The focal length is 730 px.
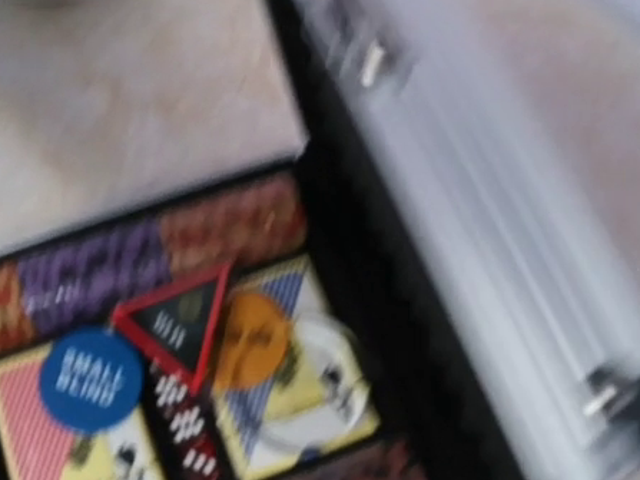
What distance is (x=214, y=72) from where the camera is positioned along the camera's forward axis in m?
0.440

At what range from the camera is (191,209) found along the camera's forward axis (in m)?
0.354

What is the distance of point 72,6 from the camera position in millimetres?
458

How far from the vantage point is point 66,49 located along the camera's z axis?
0.442 metres

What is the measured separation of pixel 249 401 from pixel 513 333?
0.718 ft

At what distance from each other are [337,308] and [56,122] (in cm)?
20.6

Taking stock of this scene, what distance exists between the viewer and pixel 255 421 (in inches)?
12.64

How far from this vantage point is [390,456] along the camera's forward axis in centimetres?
30.7

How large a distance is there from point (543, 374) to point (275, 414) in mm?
219

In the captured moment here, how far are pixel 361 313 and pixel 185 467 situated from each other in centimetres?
10.7

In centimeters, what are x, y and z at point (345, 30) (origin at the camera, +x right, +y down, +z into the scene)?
(0.5, -4.4, 14.9)

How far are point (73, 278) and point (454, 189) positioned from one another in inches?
9.60

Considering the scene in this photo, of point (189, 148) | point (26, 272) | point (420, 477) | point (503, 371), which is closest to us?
point (503, 371)

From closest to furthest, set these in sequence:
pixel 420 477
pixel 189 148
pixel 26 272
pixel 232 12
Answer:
pixel 420 477
pixel 26 272
pixel 189 148
pixel 232 12

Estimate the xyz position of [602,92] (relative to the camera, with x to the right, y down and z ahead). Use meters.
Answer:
(0.184, -0.096, 0.452)

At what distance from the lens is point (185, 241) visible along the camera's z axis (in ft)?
1.129

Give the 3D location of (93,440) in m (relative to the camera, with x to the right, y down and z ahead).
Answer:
(-0.102, 0.090, 0.317)

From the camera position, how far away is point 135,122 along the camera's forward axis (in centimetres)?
42.1

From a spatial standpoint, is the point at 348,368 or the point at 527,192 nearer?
the point at 527,192

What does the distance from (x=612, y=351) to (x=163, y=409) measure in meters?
0.250

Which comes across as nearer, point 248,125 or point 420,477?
point 420,477

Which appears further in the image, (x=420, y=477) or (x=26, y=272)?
(x=26, y=272)

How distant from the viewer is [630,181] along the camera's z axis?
1.388 ft
